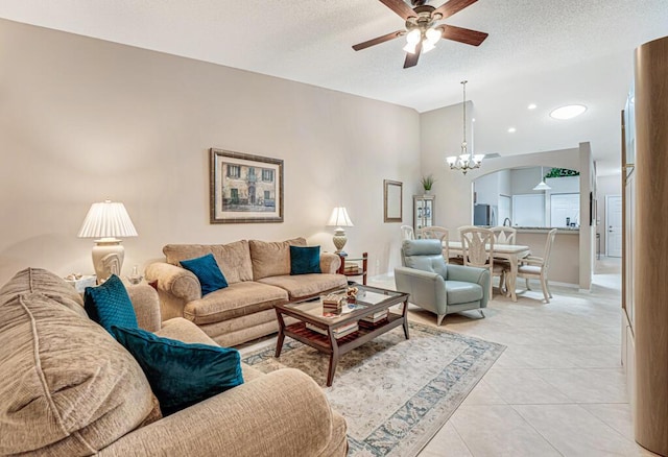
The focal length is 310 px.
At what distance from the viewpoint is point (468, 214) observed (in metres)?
5.96

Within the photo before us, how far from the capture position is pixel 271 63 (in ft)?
12.7

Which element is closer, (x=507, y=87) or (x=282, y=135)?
(x=282, y=135)

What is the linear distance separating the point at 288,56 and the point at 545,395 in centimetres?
409

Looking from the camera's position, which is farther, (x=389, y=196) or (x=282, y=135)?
(x=389, y=196)

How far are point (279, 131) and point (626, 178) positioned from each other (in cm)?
362

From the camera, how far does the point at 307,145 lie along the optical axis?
4586 mm

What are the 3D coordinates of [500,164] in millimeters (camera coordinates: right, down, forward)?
(3070, -1184, 5734)

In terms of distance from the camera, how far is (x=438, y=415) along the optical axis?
1.82 meters

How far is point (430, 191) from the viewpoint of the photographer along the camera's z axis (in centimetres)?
639

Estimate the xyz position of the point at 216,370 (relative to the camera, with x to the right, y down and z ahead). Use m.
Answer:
(-0.35, 0.42, 0.93)

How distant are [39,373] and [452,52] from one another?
181 inches

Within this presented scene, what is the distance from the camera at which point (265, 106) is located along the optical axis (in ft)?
13.5

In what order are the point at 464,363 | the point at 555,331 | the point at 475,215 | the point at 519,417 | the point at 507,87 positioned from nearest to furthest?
the point at 519,417
the point at 464,363
the point at 555,331
the point at 507,87
the point at 475,215

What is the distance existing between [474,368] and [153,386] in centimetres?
225

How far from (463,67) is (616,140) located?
4553 mm

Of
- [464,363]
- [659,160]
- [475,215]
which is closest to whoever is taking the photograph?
[659,160]

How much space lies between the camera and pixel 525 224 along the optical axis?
32.9 feet

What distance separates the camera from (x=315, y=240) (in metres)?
4.72

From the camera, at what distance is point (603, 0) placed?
2.95 meters

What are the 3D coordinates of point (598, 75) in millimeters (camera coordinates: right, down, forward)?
(4009, -2317, 4711)

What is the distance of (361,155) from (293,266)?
99.2 inches
